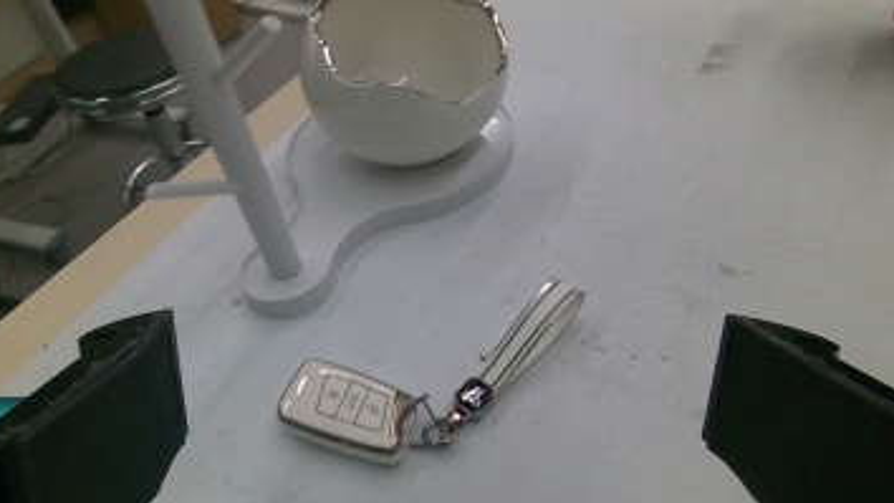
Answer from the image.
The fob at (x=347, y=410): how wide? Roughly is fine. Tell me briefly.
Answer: 37 mm or so.
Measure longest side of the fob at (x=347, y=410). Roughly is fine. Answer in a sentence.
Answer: It's about 64 mm long.
